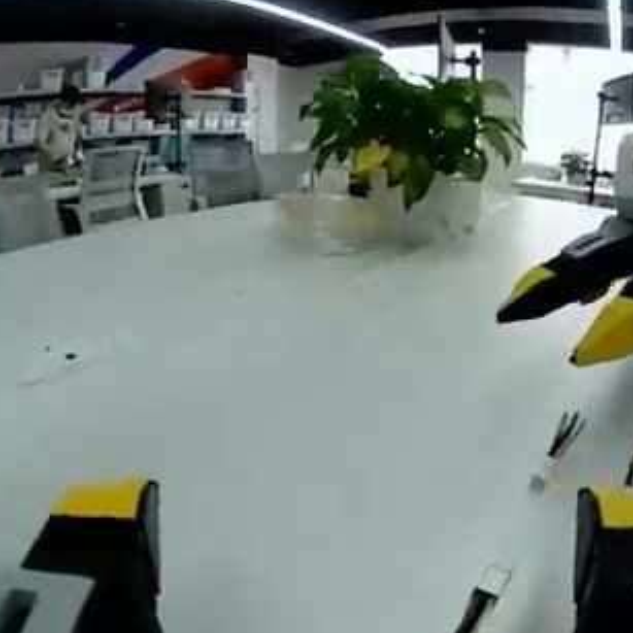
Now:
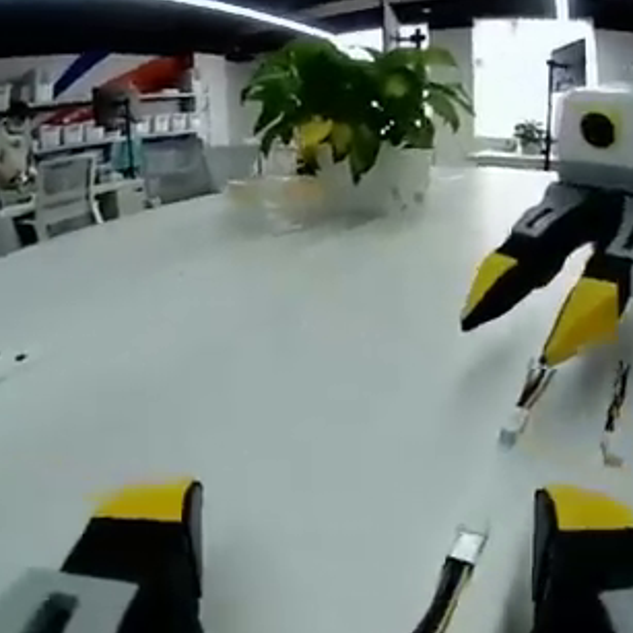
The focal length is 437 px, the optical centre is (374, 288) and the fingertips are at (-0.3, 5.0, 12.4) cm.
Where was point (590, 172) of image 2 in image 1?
out of view
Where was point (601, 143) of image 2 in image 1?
out of view
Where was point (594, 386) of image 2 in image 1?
[622, 426]
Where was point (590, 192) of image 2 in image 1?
out of view
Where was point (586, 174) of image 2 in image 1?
out of view
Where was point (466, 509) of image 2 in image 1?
[494, 545]
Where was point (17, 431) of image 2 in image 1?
[57, 429]
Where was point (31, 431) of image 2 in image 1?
[72, 431]
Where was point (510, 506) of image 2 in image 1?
[535, 544]
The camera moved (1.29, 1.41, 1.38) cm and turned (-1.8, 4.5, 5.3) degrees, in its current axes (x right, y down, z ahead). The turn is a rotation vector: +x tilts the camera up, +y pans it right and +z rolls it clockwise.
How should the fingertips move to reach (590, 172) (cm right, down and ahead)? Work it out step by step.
In image 1: out of view, so can't triangulate
Depth ≈ 24.0 cm
Right of the camera ≈ 13.4 cm
Down from the camera ≈ -7.2 cm
Offset = (right, down, depth) - fingertips = (13.4, -7.2, 24.0) - (-0.3, 5.0, 12.4) = (13.7, -12.2, 11.6) cm
If I closed now, would that point be between the fingertips? no
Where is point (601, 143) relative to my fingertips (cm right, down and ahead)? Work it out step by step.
In image 1: out of view, so can't triangulate
Depth ≈ 22.2 cm
Right of the camera ≈ 13.4 cm
Down from the camera ≈ -8.6 cm
Offset = (right, down, depth) - fingertips = (13.4, -8.6, 22.2) - (-0.3, 5.0, 12.4) = (13.7, -13.6, 9.8) cm
If I closed now, would that point be between the fingertips? no
